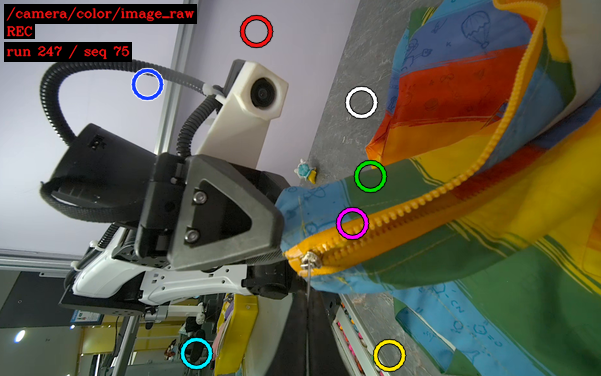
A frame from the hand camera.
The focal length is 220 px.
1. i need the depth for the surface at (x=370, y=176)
Maybe 12.8 cm.
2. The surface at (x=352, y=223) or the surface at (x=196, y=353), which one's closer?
The surface at (x=196, y=353), it seems.
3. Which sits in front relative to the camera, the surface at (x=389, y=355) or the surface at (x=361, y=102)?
The surface at (x=389, y=355) is nearer the lens.
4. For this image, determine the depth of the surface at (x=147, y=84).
Its depth is about 52.6 cm.
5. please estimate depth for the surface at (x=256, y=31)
The surface at (x=256, y=31) sits about 55.4 cm away.
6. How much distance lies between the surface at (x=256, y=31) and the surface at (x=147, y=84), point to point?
It comes to 29.5 cm.
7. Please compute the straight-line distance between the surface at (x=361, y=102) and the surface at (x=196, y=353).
Just about 46.6 cm.
